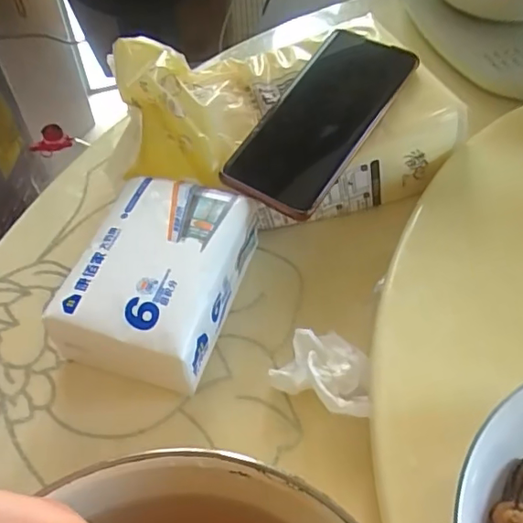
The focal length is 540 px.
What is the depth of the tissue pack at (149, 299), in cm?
35.6
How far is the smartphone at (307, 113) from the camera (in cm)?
39.2
